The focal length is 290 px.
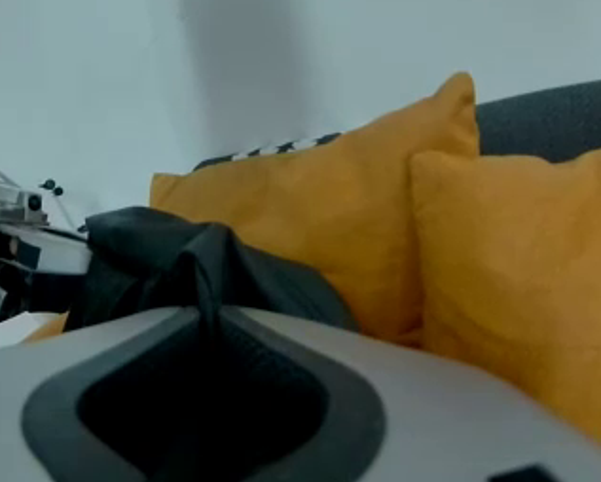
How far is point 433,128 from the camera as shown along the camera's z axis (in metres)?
0.20

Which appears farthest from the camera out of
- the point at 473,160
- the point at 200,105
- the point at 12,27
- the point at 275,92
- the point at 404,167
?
the point at 12,27

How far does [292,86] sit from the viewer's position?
1.228 ft

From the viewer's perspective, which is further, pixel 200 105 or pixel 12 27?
pixel 12 27

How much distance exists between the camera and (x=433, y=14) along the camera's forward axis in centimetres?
24.5

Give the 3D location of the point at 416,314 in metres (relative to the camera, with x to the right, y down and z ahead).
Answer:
(0.081, 0.051, 0.209)

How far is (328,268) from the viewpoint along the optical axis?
235 mm

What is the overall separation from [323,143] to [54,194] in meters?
1.14

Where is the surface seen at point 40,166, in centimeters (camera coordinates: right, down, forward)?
(-110.7, -27.3, 87.1)

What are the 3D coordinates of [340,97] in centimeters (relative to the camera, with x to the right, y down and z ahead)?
(6.1, -18.4, 35.7)

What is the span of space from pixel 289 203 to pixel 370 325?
0.410 feet

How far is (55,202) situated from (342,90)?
3.920ft

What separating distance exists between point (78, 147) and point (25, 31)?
0.59 m

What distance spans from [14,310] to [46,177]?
112.2cm

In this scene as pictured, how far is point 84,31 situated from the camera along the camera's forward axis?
47.3 centimetres

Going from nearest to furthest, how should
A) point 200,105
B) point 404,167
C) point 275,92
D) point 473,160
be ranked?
point 473,160 → point 404,167 → point 275,92 → point 200,105

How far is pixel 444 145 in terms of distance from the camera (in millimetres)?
191

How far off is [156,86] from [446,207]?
23.20 inches

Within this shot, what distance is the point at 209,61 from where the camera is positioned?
40.2cm

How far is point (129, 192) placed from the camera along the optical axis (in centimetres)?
85.5

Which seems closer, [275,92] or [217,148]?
[275,92]

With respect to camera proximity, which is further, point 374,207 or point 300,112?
point 300,112

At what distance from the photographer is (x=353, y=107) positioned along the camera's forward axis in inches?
14.09
